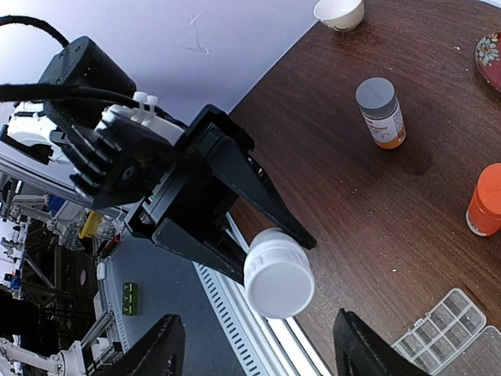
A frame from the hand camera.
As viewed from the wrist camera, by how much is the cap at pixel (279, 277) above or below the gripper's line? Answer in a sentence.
The end-effector-frame vertical offset from the gripper line to the cap at pixel (279, 277) comes out to 0.8 cm up.
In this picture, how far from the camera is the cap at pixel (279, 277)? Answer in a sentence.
From where the picture was taken, the cap at pixel (279, 277) is about 10.8 cm away.
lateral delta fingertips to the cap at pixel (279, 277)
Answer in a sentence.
Measured sideways from the fingers, the position of the cap at pixel (279, 277) is 0.9 cm to the right.
